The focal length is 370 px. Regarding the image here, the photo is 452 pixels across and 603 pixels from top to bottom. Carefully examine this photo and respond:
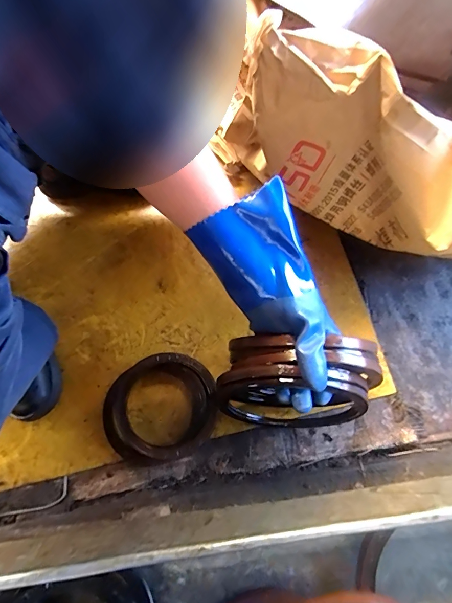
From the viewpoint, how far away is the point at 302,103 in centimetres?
43.0

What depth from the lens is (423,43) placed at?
1.838ft

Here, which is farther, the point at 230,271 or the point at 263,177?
the point at 263,177

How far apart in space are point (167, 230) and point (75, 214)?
174mm

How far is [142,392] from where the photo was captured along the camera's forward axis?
55.7 centimetres

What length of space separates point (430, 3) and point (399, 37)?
89 mm

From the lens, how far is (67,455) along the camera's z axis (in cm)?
53.6

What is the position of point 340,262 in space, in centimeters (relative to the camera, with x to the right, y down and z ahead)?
(19.2, -6.6, 61.2)

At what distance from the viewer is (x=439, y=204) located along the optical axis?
1.473ft

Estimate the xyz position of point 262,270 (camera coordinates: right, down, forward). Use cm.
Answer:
(3.7, -3.1, 37.3)

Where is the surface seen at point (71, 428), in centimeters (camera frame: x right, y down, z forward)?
(-23.0, 19.0, 54.6)

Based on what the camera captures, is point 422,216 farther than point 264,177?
No

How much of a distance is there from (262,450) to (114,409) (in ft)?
0.738

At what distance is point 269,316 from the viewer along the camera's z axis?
0.391 meters

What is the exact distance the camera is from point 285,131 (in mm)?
472

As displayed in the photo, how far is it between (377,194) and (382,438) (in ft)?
1.158

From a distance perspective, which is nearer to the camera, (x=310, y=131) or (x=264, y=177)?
(x=310, y=131)

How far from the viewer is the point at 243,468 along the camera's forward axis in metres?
0.530

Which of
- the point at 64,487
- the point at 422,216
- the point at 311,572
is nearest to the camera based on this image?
the point at 311,572

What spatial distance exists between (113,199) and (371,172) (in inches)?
17.00

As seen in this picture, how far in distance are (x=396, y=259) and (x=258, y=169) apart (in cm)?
28.4

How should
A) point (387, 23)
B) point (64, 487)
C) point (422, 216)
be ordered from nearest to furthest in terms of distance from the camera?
point (422, 216), point (64, 487), point (387, 23)

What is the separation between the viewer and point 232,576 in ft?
1.259
